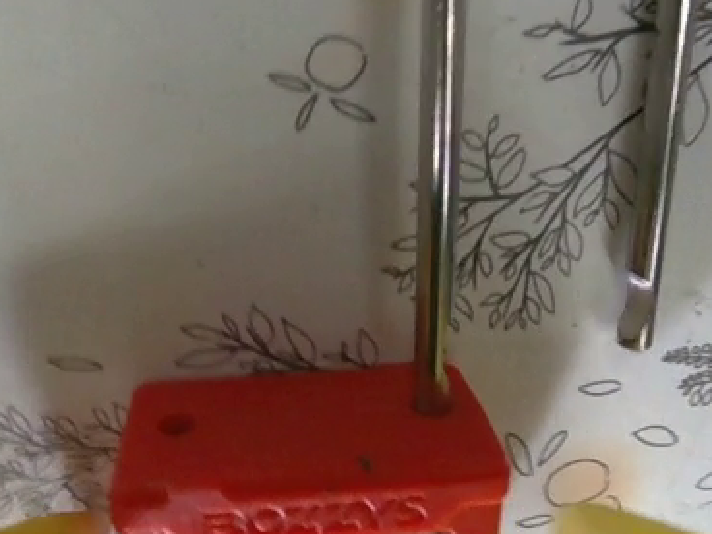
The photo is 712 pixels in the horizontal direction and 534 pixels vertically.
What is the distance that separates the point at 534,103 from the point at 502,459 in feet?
0.12

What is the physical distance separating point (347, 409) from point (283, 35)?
0.04 meters

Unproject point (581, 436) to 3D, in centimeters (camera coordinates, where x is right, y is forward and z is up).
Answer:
(2.9, 9.9, -2.2)

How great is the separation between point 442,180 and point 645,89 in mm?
24

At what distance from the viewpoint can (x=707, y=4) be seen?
0.08 metres

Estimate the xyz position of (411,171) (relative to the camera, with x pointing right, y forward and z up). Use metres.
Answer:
(0.006, 0.081, 0.010)

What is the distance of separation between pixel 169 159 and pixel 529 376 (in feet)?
0.17

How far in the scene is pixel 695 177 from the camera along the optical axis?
0.09 m

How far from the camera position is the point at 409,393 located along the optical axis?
0.278ft

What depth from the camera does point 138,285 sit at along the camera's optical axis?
0.08 m

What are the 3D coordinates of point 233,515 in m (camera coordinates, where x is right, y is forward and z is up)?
(-0.011, 0.070, -0.023)

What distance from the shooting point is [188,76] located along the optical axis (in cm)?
7.4

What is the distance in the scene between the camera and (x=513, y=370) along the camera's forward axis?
93 millimetres

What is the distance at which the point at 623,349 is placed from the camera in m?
0.10

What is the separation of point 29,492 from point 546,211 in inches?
2.74

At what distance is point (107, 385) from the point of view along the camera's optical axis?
0.09 m

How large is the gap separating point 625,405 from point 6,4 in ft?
0.28

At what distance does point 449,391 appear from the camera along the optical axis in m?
0.09
